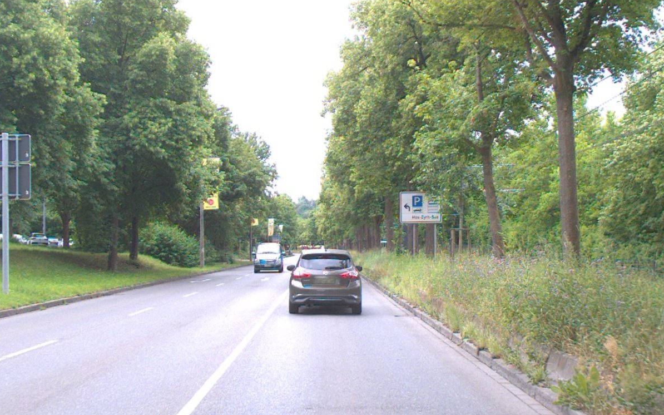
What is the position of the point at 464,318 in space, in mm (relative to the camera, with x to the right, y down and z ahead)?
(2286, 1829, 15482)

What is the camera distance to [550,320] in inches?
425

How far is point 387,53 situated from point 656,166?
18.4 meters

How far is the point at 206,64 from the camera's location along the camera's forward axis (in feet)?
150

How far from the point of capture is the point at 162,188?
4867 cm

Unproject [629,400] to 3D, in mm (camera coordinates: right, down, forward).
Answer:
(2358, 1451, 7030)

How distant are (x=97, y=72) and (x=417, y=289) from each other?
2450cm

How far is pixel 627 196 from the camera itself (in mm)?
58813

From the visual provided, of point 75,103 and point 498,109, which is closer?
point 498,109

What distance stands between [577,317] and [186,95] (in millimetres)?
37212

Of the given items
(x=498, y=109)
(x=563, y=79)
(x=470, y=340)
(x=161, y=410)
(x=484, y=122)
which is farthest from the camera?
(x=484, y=122)

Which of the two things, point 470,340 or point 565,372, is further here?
point 470,340

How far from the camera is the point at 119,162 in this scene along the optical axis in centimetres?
4295

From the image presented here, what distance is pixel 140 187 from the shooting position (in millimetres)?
48540

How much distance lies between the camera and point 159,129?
42422mm

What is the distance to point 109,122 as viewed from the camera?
43.8 m

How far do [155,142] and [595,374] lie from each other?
120ft

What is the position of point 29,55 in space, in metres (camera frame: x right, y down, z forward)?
(-11.09, -5.30, 33.26)

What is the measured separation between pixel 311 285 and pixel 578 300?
1134cm

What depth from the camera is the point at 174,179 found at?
4722 centimetres

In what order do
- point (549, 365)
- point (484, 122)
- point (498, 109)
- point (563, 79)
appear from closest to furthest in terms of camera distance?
point (549, 365)
point (563, 79)
point (498, 109)
point (484, 122)

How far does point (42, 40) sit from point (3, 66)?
67.7 inches

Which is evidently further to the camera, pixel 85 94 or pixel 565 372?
pixel 85 94
